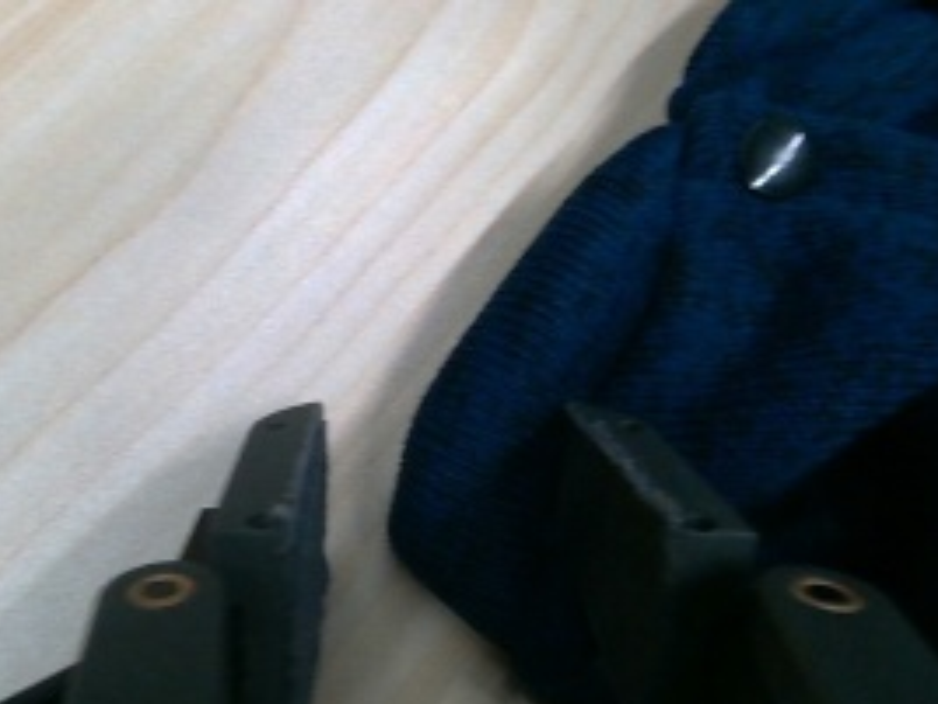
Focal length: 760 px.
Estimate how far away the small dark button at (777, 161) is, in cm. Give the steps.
True size ≈ 1.0 cm
Opposite edges: (777, 120), (777, 197)
Apparent size = 197 - 120 = 77 px
Depth = focal length × true size / apparent size = 760 × 1.0 / 77 = 9.9 cm
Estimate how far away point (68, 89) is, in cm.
12.7
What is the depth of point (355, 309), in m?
0.12
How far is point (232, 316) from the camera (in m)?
0.12
